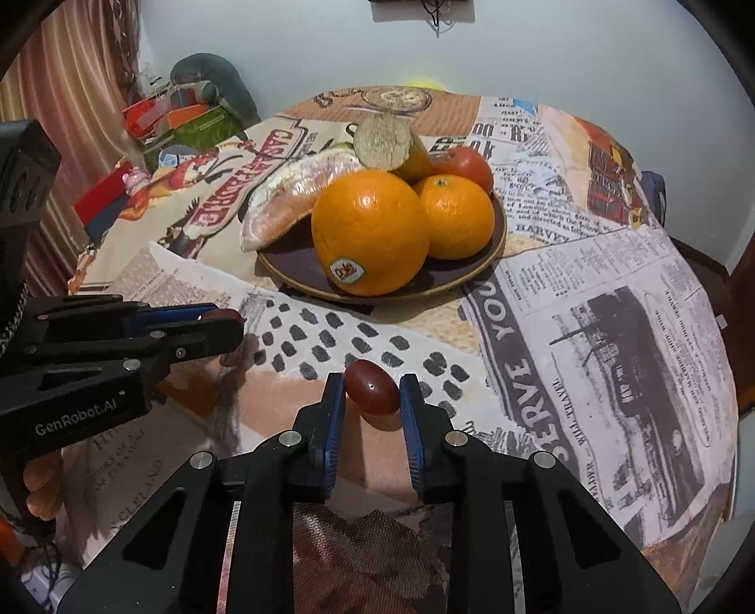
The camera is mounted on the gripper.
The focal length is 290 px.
> To make 'the tomato @ (460, 160) is ___ the camera than the dark red date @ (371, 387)' true, which would you put in the blank, farther from or closer to?
farther from
> Would the camera flash's light be weaker by the time it reached the tomato @ (460, 160) than at the dark red date?
yes
